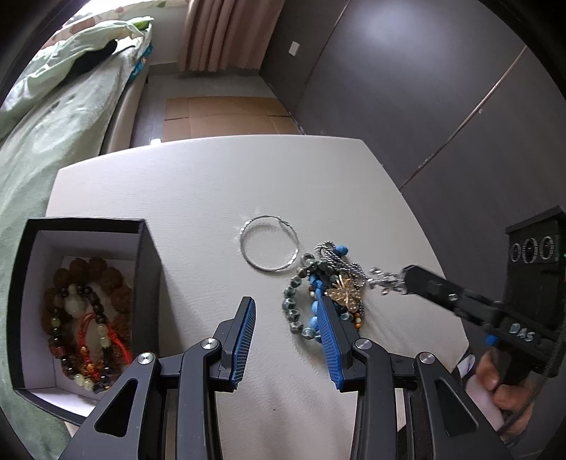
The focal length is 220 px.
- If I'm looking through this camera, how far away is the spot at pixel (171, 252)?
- ~15.2 centimetres
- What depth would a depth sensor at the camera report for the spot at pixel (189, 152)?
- ~19.9 centimetres
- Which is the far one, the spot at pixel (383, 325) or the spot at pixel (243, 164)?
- the spot at pixel (243, 164)
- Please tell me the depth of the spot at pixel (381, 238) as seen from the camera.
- ~22.8 centimetres
